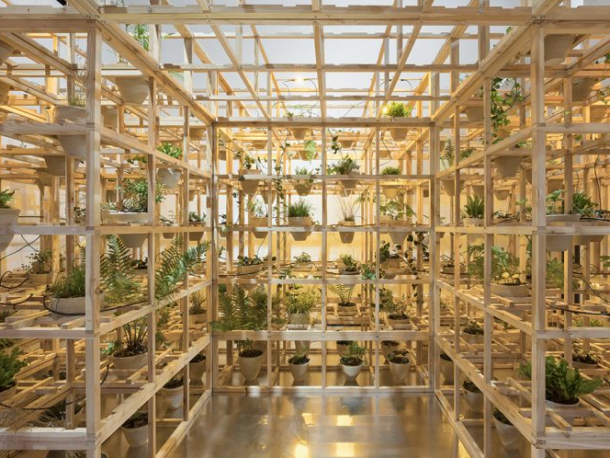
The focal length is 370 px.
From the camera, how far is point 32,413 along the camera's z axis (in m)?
2.26

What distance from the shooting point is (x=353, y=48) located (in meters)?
6.11

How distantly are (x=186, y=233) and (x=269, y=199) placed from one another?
3.27ft

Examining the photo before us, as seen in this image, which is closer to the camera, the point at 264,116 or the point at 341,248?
the point at 264,116

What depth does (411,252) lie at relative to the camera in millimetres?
5339

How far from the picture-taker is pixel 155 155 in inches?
113

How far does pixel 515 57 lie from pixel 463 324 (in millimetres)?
3227

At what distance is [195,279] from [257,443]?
1.84m

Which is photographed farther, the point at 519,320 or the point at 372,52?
the point at 372,52

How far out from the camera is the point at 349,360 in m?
4.52

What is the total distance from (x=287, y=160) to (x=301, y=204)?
2703 millimetres

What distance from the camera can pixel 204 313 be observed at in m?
4.89

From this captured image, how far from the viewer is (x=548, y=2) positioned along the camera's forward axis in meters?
1.86

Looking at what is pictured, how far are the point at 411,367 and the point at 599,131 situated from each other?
3.71 metres

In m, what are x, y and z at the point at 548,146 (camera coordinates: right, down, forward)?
(2.18, -0.73, 3.23)

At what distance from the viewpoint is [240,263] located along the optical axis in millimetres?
4647

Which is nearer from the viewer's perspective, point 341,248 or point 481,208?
point 481,208

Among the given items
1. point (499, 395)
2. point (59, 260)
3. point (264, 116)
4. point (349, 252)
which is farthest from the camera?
point (349, 252)

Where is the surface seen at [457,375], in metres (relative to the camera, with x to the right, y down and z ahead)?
(1.43, 1.36, 3.37)

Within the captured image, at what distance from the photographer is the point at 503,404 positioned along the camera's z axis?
91.5 inches

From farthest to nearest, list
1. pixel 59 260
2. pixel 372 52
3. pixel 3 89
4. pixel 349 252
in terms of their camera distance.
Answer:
pixel 349 252 → pixel 372 52 → pixel 59 260 → pixel 3 89

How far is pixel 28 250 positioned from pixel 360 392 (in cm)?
664

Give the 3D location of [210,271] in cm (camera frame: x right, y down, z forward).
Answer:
(-105, 48, 421)
